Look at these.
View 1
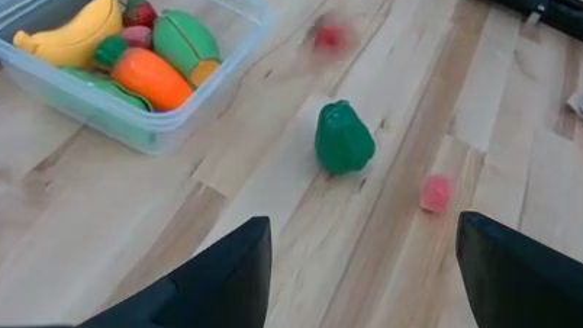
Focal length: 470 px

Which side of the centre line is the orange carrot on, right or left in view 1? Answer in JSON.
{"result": "left"}
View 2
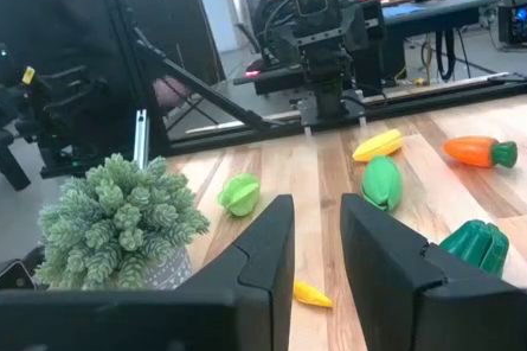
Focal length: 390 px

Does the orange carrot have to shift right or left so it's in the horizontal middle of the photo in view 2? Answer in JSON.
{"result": "left"}
